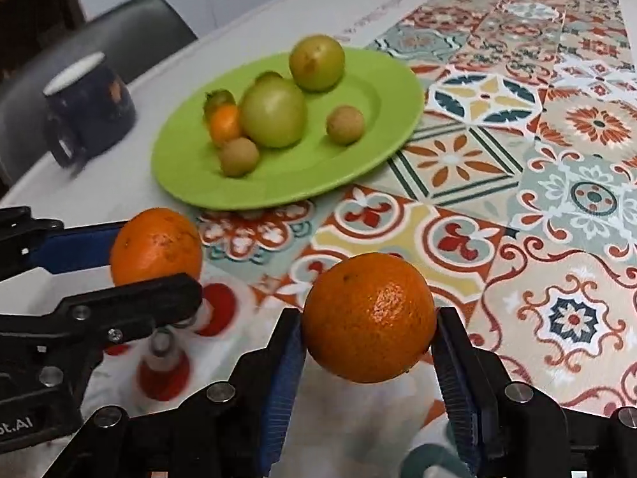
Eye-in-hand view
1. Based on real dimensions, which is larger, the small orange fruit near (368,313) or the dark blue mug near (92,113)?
dark blue mug
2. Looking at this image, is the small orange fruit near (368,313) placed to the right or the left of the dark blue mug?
right
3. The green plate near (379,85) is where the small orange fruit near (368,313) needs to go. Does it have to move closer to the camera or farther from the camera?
farther
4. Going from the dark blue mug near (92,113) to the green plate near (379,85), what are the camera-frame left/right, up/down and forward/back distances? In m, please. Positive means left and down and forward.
(-0.277, -0.009, 0.008)
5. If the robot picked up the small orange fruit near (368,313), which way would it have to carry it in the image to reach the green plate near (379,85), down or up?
up
